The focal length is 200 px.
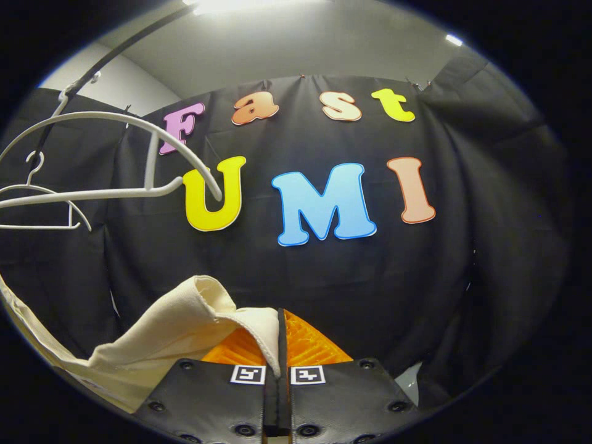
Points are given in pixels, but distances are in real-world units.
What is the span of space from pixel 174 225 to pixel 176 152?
39.7cm

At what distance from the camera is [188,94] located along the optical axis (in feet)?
5.844

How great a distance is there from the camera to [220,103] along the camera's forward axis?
77.2 cm

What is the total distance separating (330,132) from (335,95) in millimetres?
282

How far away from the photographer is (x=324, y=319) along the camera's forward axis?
0.569 metres

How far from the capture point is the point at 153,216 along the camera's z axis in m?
0.642

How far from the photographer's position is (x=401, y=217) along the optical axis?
0.619 meters

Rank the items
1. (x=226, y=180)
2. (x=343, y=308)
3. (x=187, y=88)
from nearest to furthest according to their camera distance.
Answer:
1. (x=343, y=308)
2. (x=226, y=180)
3. (x=187, y=88)

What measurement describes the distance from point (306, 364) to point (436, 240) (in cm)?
74.9

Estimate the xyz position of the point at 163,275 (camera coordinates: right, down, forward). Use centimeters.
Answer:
(-49.8, 23.2, 59.3)

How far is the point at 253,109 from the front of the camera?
0.750 meters

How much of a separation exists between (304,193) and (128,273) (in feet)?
2.691

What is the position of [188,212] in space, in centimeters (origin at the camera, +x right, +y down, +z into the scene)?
(-40.3, -4.3, 65.9)

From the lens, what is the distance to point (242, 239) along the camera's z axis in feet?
2.062

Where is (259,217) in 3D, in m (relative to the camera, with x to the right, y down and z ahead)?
(-0.119, -0.015, 0.641)

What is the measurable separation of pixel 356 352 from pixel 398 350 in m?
0.193

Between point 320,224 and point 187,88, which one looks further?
point 187,88

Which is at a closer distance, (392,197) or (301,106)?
(392,197)

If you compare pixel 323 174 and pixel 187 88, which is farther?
pixel 187 88

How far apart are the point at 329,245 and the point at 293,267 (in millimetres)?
139

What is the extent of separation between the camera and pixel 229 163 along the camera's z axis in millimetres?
696

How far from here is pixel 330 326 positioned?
1.850ft

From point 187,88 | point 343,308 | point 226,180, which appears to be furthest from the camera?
point 187,88
